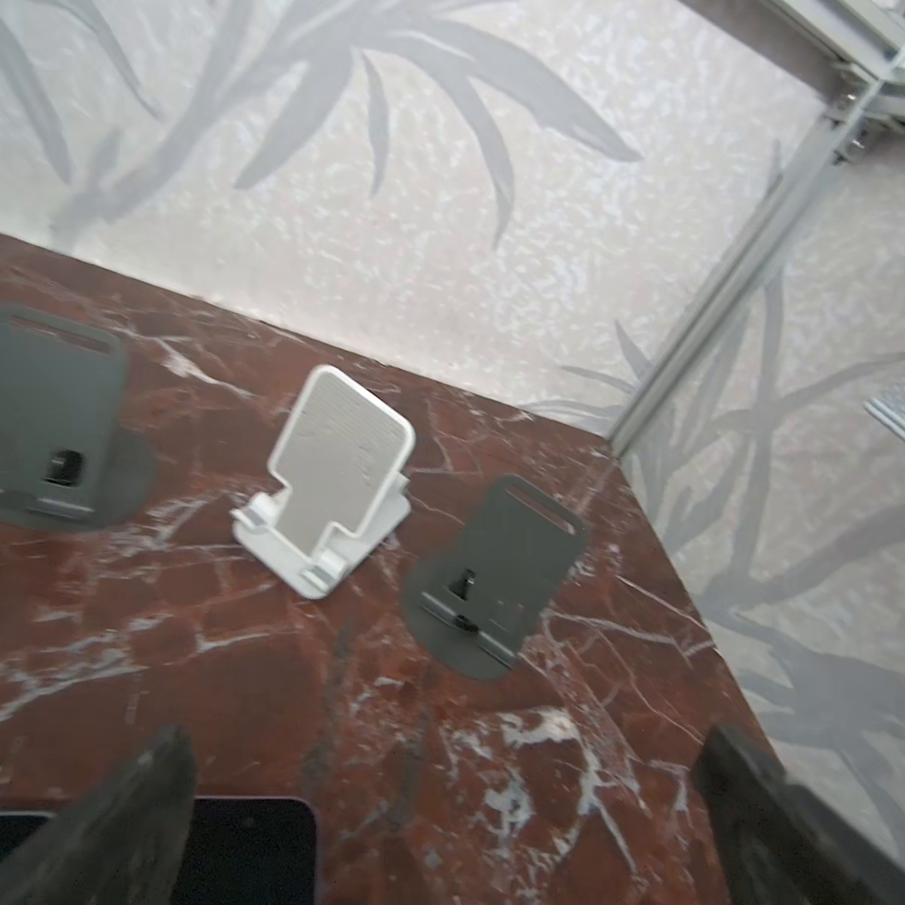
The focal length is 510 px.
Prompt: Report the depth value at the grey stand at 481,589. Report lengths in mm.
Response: 273 millimetres from the camera.

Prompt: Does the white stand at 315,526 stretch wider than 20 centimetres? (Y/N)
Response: N.

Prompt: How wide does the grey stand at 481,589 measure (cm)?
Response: Probably around 5.8 centimetres.

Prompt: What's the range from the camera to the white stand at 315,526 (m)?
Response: It's about 0.282 metres away.

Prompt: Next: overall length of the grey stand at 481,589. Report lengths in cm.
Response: About 11.0 centimetres.

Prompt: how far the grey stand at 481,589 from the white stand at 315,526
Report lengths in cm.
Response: Best guess: 9.6 centimetres.

